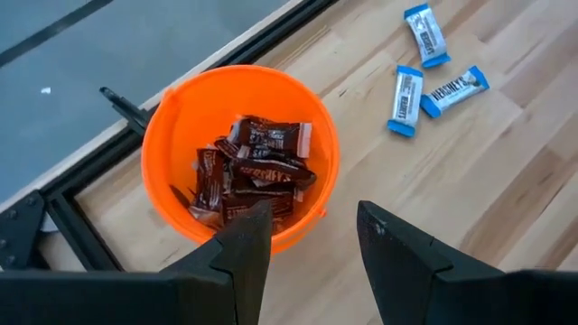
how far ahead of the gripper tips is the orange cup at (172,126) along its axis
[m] about 0.146 m
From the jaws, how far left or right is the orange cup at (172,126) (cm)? left 11.1 cm
